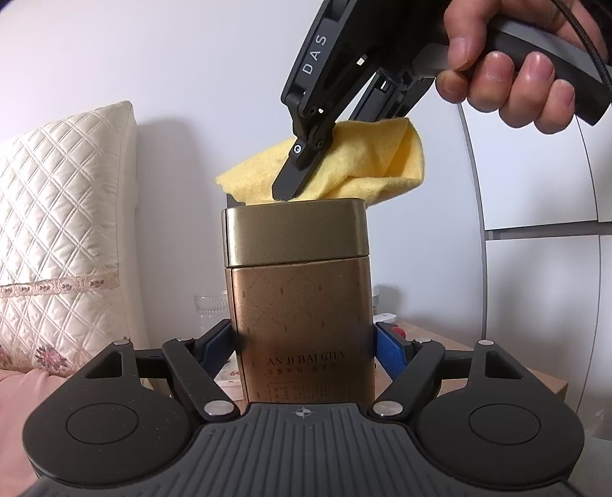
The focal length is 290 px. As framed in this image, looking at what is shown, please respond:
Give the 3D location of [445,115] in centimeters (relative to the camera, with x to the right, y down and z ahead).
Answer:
(35.9, -37.6, 60.9)

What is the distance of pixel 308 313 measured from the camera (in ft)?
0.397

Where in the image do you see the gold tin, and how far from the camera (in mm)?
(300, 301), 121 mm

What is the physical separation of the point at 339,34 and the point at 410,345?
13.8cm

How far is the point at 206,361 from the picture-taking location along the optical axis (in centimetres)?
9.9

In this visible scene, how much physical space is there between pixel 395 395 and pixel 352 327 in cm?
5.8

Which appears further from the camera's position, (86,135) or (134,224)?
(134,224)

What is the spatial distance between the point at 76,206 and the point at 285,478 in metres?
0.451

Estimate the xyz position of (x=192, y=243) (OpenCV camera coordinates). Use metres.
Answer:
(-0.212, -0.027, 0.482)

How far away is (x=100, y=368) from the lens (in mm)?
69

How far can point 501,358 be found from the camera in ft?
0.241

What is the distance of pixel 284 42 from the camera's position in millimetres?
508

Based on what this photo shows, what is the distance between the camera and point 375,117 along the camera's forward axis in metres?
0.162

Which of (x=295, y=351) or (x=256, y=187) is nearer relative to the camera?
(x=295, y=351)

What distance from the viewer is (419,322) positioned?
0.613 metres

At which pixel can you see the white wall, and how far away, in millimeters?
(172, 77), 447 millimeters

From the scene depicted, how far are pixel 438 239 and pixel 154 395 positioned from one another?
0.660m

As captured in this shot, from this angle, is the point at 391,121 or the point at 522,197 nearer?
the point at 391,121

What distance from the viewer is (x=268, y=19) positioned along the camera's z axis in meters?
0.492
